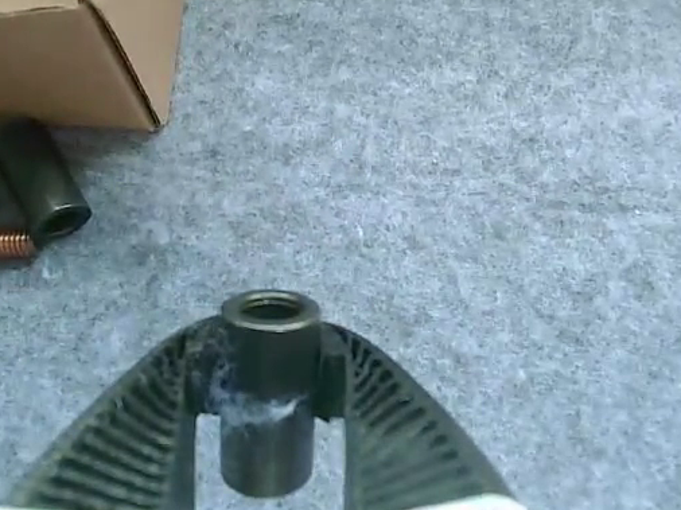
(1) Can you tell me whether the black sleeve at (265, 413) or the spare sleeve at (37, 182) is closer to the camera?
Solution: black sleeve
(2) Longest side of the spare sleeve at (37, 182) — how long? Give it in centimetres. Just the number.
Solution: 3.8
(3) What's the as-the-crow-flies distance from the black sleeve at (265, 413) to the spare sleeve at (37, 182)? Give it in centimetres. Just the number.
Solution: 11.4
